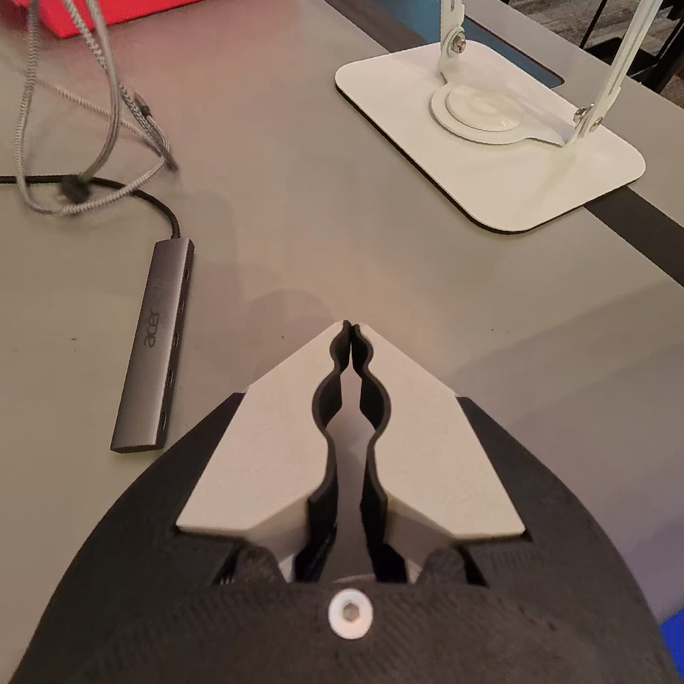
(1) What's the spatial distance between the spot at 520,373 and the spot at 353,381?
A: 9 centimetres
B: 18 centimetres
Solution: A
(2) What's the spatial distance between the spot at 544,128 and the spot at 502,540?
A: 33 centimetres
B: 20 centimetres
Solution: A
(3) What's the spatial distance between the spot at 154,386 and the spot at 73,467?
A: 9 centimetres
B: 5 centimetres
Solution: B
